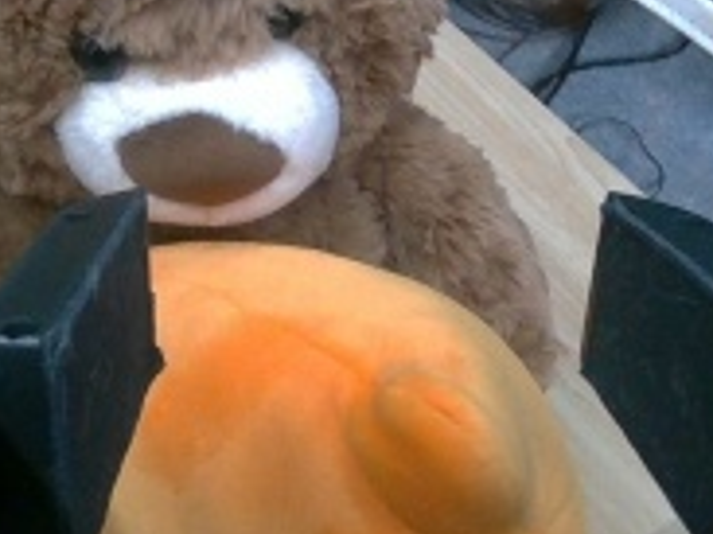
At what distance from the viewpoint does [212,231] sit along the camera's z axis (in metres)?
0.199

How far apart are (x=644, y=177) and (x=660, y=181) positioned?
2.9cm

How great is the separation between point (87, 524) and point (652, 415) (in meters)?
0.058

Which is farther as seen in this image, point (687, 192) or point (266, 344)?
point (687, 192)

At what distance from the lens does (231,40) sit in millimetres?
167

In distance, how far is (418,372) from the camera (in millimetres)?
131

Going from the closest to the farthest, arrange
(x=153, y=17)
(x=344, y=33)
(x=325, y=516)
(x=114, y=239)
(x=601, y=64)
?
(x=114, y=239) < (x=325, y=516) < (x=153, y=17) < (x=344, y=33) < (x=601, y=64)

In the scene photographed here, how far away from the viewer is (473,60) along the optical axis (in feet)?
1.733

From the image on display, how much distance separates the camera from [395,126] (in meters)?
0.255

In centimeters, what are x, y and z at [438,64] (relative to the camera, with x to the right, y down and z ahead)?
(4.9, -12.4, 51.8)

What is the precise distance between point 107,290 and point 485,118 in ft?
1.434

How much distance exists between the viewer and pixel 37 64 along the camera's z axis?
165mm

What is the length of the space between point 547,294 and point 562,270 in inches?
7.30

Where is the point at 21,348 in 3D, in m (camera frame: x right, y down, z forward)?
(-0.027, 0.007, 0.066)

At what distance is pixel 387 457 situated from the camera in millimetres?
127

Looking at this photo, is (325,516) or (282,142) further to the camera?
(282,142)

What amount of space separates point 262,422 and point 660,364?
0.068 m

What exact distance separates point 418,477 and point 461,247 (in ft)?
0.427

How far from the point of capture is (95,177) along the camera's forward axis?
176 millimetres

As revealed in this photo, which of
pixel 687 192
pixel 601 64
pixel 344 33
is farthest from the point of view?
pixel 601 64

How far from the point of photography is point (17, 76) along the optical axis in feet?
0.547

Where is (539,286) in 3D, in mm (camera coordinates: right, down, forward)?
(53, 5, 257)

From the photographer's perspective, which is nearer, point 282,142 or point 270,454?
point 270,454
